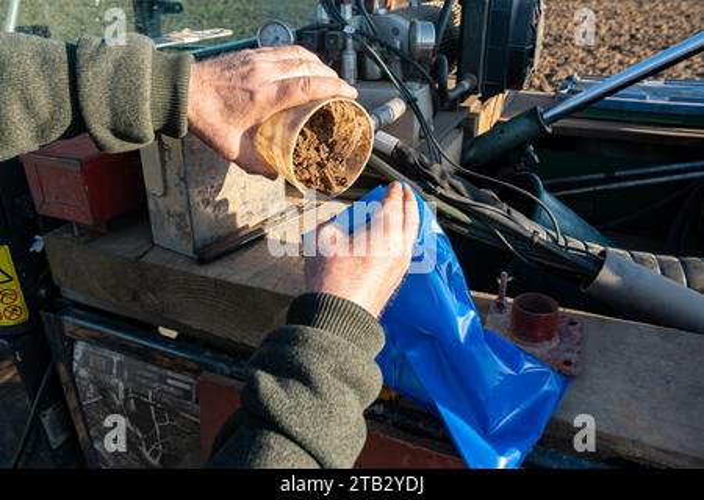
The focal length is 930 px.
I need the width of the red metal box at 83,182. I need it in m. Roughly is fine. 0.14 m wide.
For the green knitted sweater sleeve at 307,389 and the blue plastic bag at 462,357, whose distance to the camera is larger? I think the blue plastic bag.
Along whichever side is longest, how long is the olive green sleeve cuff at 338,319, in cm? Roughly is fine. 9 cm.
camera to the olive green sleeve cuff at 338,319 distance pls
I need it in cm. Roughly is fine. The olive green sleeve cuff at 338,319 sits about 85 cm away.
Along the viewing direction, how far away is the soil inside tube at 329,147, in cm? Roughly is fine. The soil inside tube at 329,147 sits about 102 cm away.
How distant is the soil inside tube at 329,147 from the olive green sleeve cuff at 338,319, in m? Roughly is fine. approx 0.25 m
